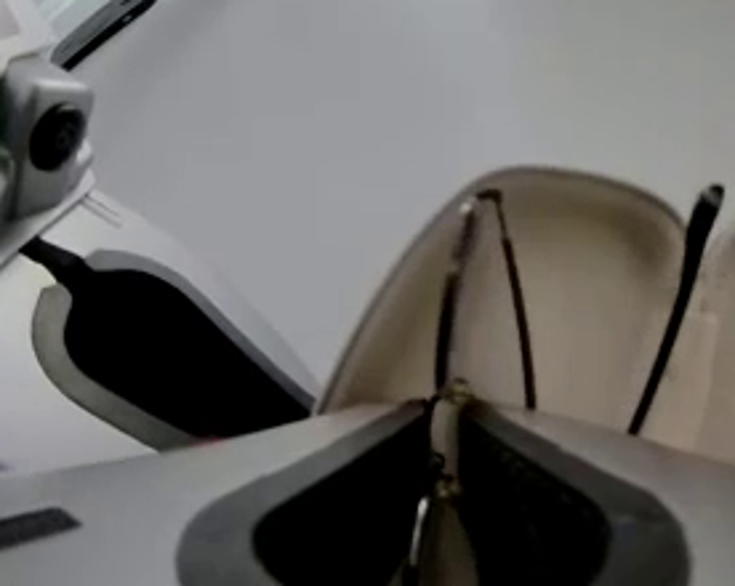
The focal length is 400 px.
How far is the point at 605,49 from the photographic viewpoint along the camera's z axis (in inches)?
5.26

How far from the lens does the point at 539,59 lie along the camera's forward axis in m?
0.145

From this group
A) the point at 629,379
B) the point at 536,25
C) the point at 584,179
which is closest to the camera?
the point at 629,379

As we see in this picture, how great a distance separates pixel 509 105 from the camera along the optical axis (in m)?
0.146

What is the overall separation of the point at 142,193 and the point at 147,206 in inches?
0.49

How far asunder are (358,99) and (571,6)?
0.116 metres

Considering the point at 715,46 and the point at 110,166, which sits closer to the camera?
the point at 715,46

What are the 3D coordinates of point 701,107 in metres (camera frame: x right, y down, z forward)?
(0.133, -0.069, 0.114)

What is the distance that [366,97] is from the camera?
0.568 ft

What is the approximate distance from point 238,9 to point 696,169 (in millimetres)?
294

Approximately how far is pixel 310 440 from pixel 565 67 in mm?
168

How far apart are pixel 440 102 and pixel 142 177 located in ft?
0.577

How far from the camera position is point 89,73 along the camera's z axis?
0.987 feet

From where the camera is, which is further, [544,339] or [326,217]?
[326,217]

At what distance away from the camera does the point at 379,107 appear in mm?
169

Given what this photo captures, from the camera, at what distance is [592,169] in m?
0.128

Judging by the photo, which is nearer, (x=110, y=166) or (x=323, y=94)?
(x=323, y=94)

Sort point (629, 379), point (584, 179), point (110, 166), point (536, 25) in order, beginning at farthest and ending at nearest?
point (110, 166) → point (536, 25) → point (584, 179) → point (629, 379)

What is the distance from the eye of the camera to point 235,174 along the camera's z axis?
0.625ft

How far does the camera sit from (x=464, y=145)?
15.0cm

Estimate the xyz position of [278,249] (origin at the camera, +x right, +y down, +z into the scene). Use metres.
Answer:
(-0.038, -0.018, 0.170)

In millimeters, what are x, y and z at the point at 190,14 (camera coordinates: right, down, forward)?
(-148, -205, 260)
